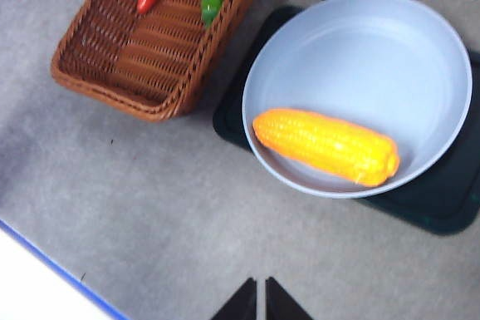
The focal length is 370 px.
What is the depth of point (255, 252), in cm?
35.6
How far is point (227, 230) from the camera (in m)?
0.371
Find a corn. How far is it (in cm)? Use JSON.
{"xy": [326, 145], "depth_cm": 31.2}
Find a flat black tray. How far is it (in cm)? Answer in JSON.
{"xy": [477, 166], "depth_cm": 31.3}
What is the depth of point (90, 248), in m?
0.417
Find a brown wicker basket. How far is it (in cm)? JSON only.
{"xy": [145, 62], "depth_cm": 45.4}
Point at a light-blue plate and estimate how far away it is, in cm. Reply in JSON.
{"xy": [385, 58], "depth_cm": 35.9}
